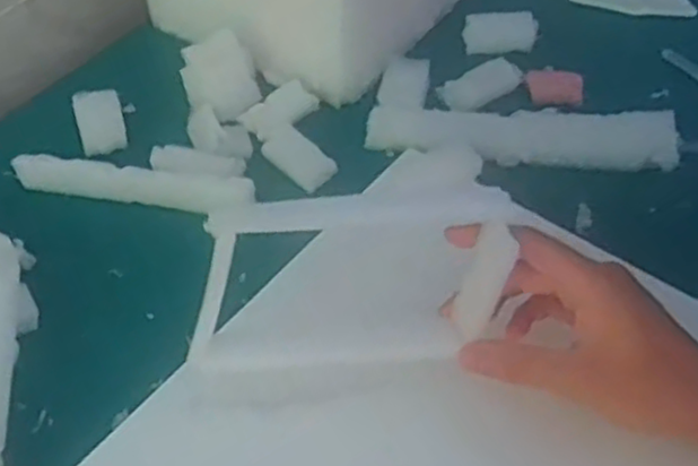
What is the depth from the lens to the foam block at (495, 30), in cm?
65.5
